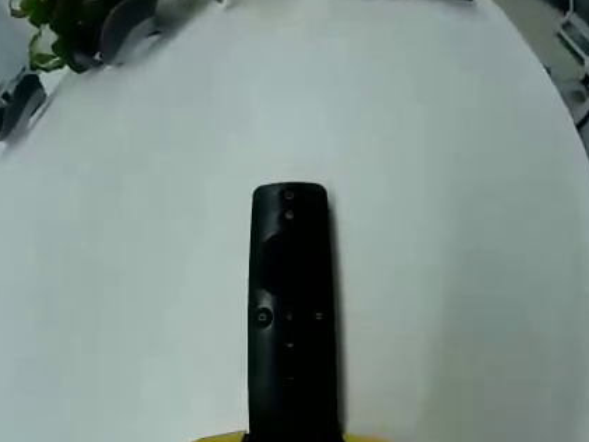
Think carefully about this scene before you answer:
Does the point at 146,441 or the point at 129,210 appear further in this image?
the point at 129,210

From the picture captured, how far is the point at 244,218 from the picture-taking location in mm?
160

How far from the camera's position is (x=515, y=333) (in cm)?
10.7

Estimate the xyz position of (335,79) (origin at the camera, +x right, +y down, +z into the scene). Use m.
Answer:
(0.029, -0.108, 0.202)

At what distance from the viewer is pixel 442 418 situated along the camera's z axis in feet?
0.320

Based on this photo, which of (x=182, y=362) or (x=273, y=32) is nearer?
(x=182, y=362)

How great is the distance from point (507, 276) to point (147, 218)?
0.694 feet

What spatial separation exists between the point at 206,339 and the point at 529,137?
24.4 cm

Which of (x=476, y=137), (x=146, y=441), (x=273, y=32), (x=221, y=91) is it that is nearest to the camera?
(x=146, y=441)

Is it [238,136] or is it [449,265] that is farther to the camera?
[238,136]

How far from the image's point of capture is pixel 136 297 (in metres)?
0.152

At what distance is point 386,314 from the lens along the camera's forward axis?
125 millimetres

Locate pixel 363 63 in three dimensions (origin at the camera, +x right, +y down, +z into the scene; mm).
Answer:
(52, -128, 207)

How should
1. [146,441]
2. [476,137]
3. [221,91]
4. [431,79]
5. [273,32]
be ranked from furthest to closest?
1. [273,32]
2. [221,91]
3. [431,79]
4. [476,137]
5. [146,441]

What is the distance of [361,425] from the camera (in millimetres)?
104

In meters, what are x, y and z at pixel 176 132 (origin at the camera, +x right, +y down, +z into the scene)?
(-0.088, -0.071, 0.207)

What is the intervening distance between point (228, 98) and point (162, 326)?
16.8 centimetres

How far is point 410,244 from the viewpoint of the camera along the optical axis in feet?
0.451

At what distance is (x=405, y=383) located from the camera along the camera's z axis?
0.109 m

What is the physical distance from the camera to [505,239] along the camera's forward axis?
0.129m

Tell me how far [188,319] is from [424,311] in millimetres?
118

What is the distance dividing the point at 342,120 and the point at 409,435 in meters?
0.179

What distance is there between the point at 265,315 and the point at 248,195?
3.03 inches
